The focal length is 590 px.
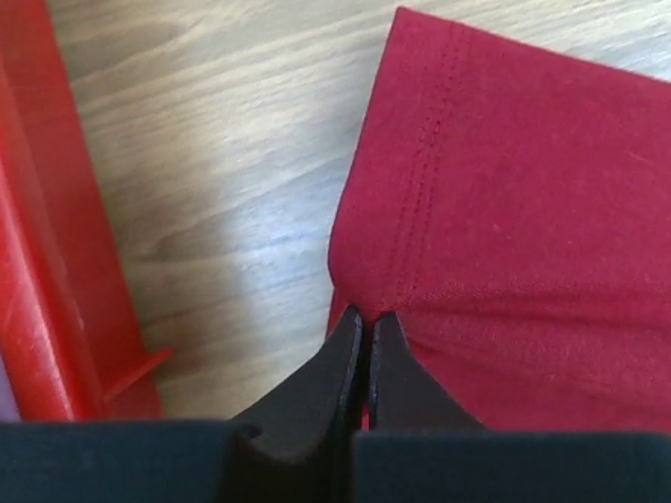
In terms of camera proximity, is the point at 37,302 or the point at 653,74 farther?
the point at 653,74

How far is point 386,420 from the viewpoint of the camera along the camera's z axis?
0.08 m

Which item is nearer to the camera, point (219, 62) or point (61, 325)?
point (61, 325)

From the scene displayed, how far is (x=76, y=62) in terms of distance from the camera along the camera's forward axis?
21.1 cm

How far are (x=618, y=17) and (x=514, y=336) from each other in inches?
4.44

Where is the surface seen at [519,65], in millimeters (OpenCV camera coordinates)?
(59, -60, 184)

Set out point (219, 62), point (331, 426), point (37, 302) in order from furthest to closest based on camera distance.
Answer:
point (219, 62) > point (37, 302) > point (331, 426)

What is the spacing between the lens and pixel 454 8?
0.641 ft

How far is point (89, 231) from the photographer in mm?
198

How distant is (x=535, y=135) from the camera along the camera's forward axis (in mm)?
183

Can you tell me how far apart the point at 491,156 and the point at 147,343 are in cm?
13.7

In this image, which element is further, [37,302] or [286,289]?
[286,289]

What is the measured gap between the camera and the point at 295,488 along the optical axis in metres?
0.05

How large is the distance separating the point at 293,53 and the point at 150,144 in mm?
59

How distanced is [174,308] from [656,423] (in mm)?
171

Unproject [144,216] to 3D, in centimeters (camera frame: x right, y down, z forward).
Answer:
(-6.6, -1.2, 21.5)

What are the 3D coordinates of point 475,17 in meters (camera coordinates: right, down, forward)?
(0.047, -0.079, 0.195)

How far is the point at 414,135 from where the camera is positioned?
185mm

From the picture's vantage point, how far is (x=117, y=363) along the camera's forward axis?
189 mm

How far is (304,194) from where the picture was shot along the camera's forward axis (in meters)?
0.21

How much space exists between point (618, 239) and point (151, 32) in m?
0.17

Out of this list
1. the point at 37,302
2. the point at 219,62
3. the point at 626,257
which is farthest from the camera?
the point at 219,62
